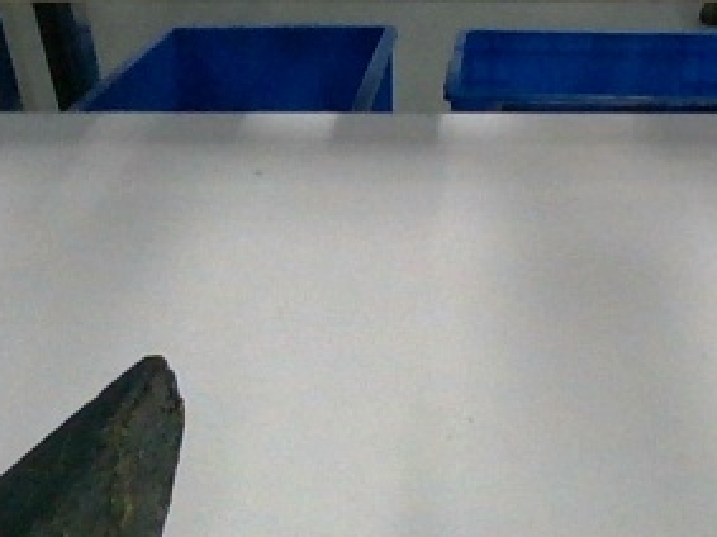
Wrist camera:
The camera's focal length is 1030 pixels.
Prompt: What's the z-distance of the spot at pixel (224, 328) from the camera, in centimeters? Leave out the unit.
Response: 42

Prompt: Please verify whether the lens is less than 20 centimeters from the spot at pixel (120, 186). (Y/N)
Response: N.

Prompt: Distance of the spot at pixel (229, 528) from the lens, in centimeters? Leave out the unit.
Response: 34

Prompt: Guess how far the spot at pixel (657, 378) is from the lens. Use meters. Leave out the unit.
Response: 0.37

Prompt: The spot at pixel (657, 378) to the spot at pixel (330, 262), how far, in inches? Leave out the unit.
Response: 6

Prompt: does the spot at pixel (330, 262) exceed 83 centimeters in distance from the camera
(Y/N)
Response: N.

